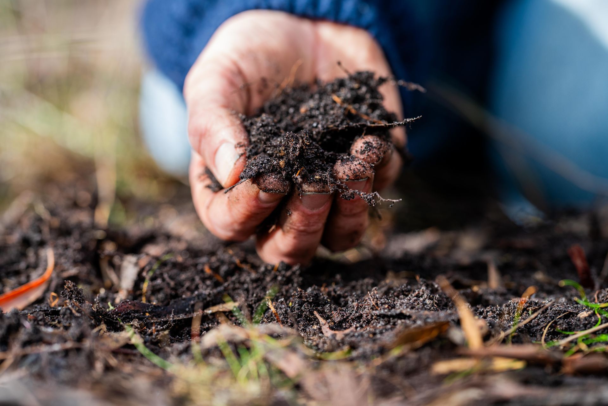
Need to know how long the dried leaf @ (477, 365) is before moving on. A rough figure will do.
around 3 centimeters
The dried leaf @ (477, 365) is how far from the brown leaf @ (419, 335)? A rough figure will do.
Somewhere around 2 centimeters.
